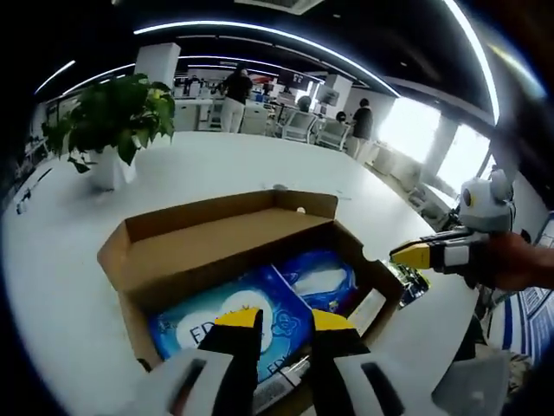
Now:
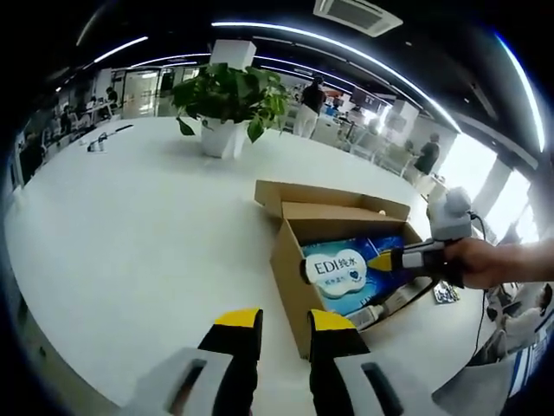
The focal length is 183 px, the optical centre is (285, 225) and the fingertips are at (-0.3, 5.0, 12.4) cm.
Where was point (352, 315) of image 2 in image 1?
[259, 390]
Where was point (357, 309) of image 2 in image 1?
[263, 381]
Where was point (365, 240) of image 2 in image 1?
[268, 269]
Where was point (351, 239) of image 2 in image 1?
[243, 276]
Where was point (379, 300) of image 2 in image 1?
[301, 354]
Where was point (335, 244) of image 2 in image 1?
[218, 291]
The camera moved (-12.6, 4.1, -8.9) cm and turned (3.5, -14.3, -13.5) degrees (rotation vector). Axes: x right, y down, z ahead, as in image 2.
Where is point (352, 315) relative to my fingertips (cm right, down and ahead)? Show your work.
Same point in image 1: (259, 390)
Lens distortion: too large to triangulate
Depth ≈ 21.2 cm
Right of the camera ≈ 9.1 cm
Down from the camera ≈ 12.1 cm
Offset = (right, down, depth) - fingertips = (9.1, 12.1, 21.2) - (-0.3, 5.0, 12.4) = (9.4, 7.1, 8.8) cm
Would closing now pinch that exact spot? no
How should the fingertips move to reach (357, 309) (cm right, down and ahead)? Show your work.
Same point in image 1: (263, 381)
Lens distortion: too large to triangulate
Depth ≈ 22.1 cm
Right of the camera ≈ 10.0 cm
Down from the camera ≈ 11.7 cm
Offset = (right, down, depth) - fingertips = (10.0, 11.7, 22.1) - (-0.3, 5.0, 12.4) = (10.3, 6.7, 9.7) cm
Would closing now pinch that exact spot? no
